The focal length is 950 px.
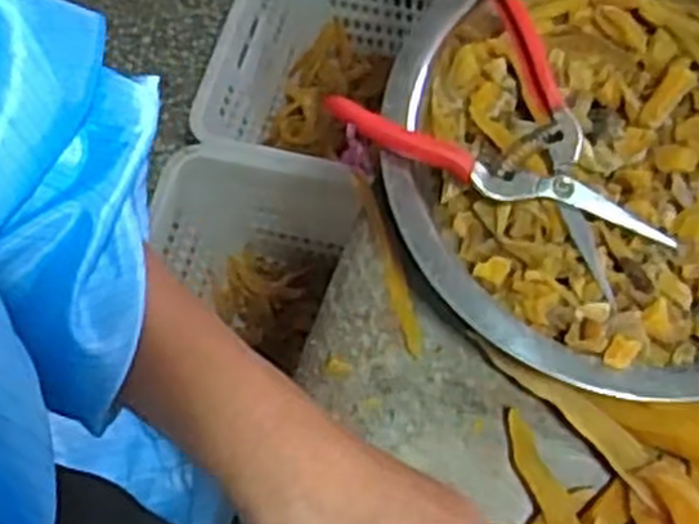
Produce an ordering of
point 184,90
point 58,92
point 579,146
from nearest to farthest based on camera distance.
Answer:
point 58,92, point 579,146, point 184,90

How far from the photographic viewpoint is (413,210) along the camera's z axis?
483 mm

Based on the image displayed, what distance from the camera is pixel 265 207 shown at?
47.83 inches

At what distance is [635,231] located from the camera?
1.600ft

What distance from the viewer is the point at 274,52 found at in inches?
53.15

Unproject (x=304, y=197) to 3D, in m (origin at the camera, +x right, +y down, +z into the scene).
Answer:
(-0.053, -0.077, 1.145)

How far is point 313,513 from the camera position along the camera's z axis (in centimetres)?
30.4

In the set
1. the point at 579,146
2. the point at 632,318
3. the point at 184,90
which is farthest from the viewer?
the point at 184,90

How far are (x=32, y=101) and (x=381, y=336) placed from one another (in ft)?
0.926

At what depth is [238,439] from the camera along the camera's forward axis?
0.309 metres

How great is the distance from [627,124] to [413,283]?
15.4 cm

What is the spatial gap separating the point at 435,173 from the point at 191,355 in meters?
0.248

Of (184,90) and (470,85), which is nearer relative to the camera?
(470,85)

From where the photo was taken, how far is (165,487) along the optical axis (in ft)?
1.565

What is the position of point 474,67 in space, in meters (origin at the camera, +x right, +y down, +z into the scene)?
(0.072, -0.113, 0.543)

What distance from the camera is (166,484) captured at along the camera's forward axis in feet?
1.568

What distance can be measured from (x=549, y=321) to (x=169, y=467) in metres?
0.202

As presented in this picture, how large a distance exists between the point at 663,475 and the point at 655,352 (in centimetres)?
6.0

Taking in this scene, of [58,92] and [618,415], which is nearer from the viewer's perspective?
[58,92]

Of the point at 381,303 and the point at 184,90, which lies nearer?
the point at 381,303

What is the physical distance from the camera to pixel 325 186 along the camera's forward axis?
1098 millimetres

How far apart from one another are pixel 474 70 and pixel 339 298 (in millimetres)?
153

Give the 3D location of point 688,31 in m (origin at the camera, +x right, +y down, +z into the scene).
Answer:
(0.200, -0.136, 0.542)
